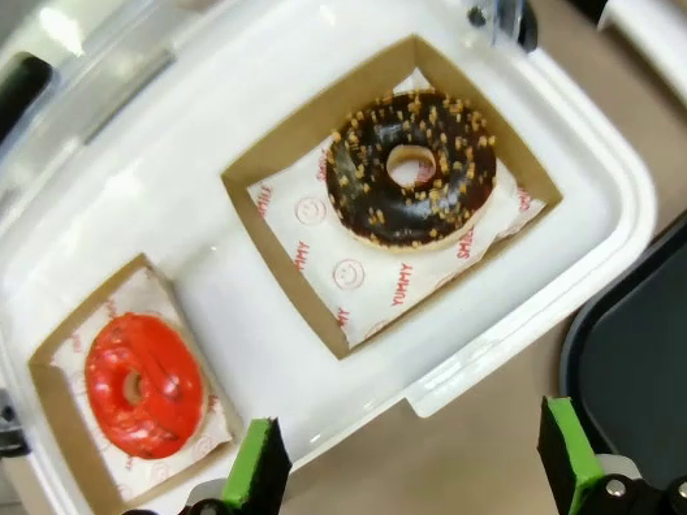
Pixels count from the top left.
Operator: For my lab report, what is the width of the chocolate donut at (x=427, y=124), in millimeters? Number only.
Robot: 90
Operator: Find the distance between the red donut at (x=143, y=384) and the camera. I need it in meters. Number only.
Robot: 0.250
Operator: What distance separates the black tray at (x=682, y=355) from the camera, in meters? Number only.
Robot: 0.236
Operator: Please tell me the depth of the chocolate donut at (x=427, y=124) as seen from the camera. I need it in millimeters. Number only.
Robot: 244
